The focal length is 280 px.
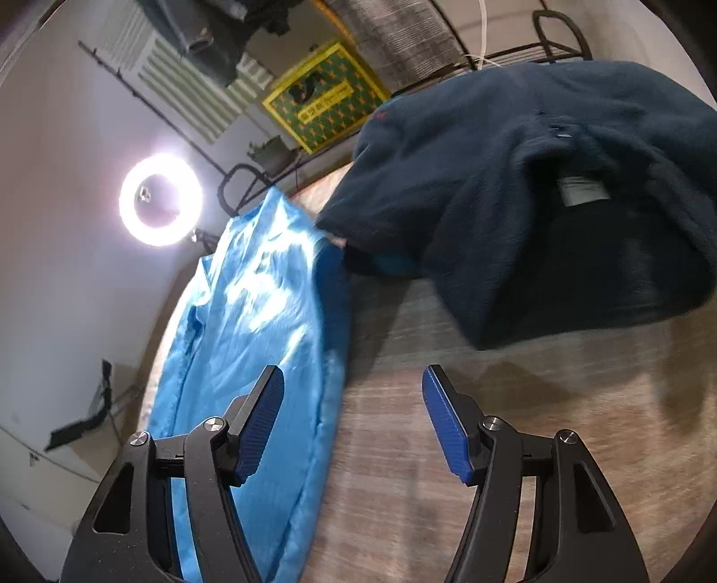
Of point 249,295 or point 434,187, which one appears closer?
point 434,187

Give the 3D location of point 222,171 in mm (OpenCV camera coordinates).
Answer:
(-607, -581, 1083)

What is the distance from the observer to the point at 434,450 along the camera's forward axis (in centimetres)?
11.5

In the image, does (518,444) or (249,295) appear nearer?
(518,444)

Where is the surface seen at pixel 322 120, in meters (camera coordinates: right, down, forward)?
(-0.098, -0.559, 0.742)

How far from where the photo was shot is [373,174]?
0.566 feet

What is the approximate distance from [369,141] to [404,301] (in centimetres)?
12.8

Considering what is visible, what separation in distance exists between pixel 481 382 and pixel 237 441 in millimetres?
111

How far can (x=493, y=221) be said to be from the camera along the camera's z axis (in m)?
0.106

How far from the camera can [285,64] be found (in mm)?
671

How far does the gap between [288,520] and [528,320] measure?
7.48 inches

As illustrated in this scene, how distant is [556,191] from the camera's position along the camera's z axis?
0.088m

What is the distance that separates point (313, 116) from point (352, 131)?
0.443 feet

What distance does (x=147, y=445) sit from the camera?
0.056m

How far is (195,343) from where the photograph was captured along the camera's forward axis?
1.245ft

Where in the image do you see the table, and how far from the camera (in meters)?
(403, 470), 0.118 meters

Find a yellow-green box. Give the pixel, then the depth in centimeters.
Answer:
(323, 98), 67.5 centimeters

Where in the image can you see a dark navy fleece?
(537,202)

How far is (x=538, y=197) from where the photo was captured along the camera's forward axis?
0.093 meters

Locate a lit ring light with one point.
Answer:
(160, 199)

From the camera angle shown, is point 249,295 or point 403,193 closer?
point 403,193
